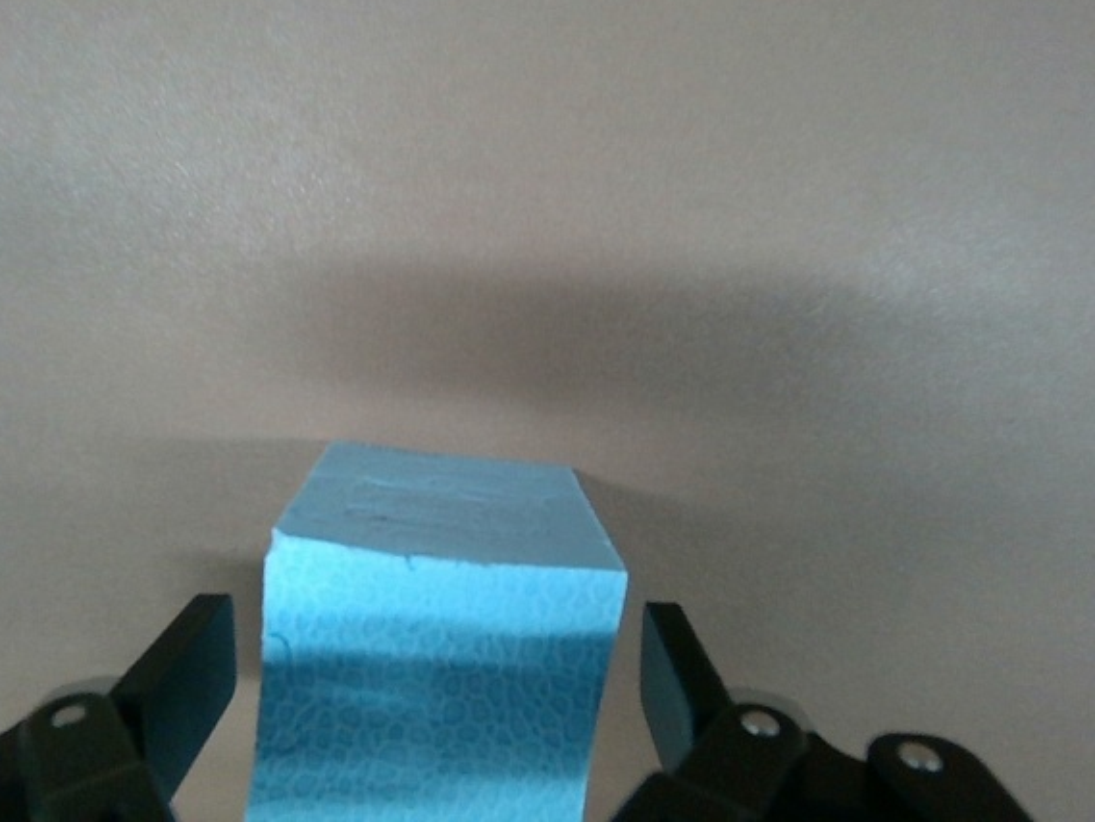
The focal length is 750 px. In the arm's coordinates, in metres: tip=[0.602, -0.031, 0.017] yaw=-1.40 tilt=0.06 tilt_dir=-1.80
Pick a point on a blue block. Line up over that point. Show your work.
Blue block: at (443, 667)
Spot straight below the gripper: (438, 650)
Gap right in the picture ≈ 0.001 m
Gap up in the picture ≈ 0.020 m (measured in the arm's xy plane; from this camera angle, the point appears below the landing spot)
Picture right, in the arm's axes = (cos(yaw), sin(yaw)) = (cos(-1.40), sin(-1.40)) = (0.170, -0.985)
Picture up, in the arm's axes = (-sin(yaw), cos(yaw)) = (0.985, 0.170)
Move = gap right × picture right + gap up × picture up = 0.001 × (0.170, -0.985) + 0.020 × (0.985, 0.170) = (0.020, 0.002) m
New position = tip + move = (0.602, -0.031) + (0.020, 0.002) = (0.622, -0.029) m
Distance to move = √(0.020² + 0.002²) = 0.02010 m
Lined up already (within 0.02 m)? 0.02010 ≥ 0.02, so no
